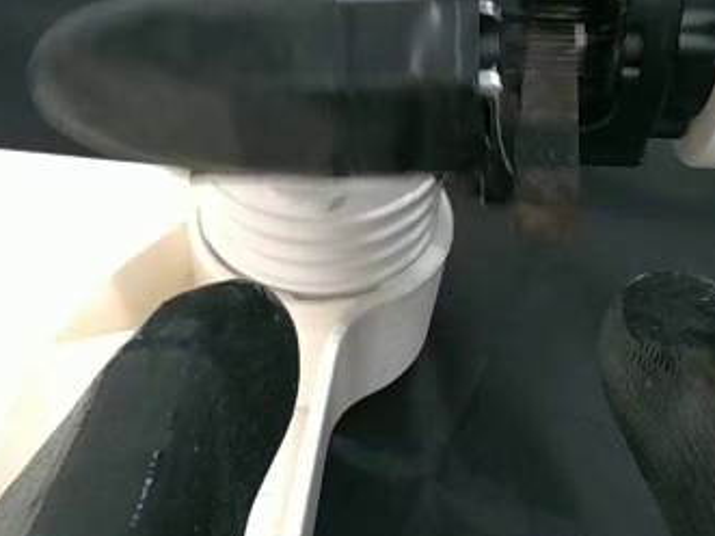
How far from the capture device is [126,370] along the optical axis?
0.076 m

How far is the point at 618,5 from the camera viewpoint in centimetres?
12.2

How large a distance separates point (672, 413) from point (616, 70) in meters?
0.060

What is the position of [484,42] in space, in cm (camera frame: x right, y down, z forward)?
(1.7, -3.0, 11.6)

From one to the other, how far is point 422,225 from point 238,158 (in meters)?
0.062

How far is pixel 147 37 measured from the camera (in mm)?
118

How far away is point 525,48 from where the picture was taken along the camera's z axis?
119 mm

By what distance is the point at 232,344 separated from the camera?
8.3cm

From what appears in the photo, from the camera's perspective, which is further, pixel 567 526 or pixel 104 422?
pixel 567 526

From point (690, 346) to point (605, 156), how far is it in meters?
0.065

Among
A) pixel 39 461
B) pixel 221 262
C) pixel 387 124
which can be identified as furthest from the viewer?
pixel 221 262

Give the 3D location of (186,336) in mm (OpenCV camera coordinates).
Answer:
(-16, 6, 81)

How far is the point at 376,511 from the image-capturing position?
189 millimetres

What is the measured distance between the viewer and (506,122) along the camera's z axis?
4.72 inches

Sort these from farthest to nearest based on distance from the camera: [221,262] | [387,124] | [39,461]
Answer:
1. [221,262]
2. [387,124]
3. [39,461]

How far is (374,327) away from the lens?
0.612ft

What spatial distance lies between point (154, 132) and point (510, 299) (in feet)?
0.429

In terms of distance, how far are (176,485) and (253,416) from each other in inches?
0.74

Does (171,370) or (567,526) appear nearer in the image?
(171,370)

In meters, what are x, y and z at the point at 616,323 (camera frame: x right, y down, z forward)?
(0.029, 0.006, 0.098)

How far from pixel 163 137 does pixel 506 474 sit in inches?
4.48

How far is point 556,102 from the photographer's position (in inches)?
4.54

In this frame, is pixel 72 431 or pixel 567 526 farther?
pixel 567 526
